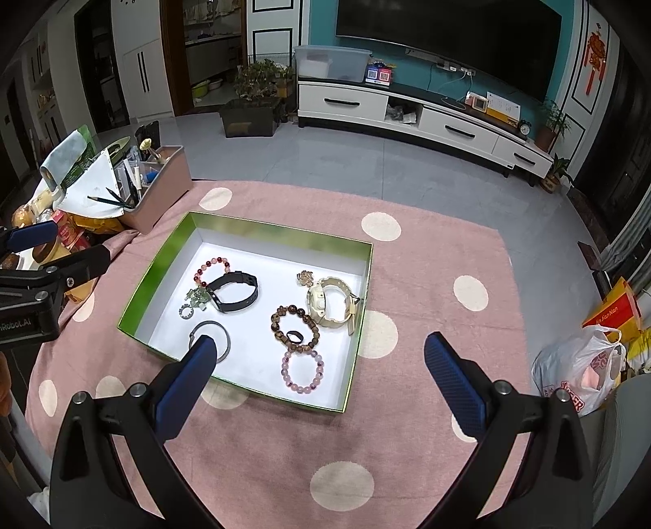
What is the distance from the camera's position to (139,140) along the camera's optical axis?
0.360 m

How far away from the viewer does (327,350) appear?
29.8 centimetres

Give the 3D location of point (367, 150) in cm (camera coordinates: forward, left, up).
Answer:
(147.6, -29.2, 72.9)

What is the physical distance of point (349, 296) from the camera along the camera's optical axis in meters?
0.339

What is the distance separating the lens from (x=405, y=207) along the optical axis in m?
0.468

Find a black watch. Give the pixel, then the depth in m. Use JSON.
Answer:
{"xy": [236, 291], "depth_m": 0.342}

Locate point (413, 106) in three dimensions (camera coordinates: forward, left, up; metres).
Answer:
(1.407, -0.633, 1.097)

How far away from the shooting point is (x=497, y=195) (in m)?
1.342

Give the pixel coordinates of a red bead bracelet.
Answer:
(212, 268)

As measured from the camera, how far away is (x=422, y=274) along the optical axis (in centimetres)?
37.6

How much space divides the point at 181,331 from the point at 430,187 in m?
1.394

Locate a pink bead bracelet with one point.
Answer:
(303, 370)

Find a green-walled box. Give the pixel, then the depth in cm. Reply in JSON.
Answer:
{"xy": [171, 243], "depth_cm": 30.9}

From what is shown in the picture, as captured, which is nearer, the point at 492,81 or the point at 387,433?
the point at 387,433

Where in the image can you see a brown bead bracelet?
[294,327]

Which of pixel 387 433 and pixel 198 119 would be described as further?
pixel 198 119

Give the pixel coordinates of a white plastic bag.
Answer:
(577, 370)

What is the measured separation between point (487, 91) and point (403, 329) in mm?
2035

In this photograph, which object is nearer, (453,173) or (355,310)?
(355,310)

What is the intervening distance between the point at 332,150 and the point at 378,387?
57.09 inches

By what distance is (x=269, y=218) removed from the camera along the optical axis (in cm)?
43.4

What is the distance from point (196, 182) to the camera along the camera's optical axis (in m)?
0.498

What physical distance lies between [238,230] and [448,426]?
393 millimetres
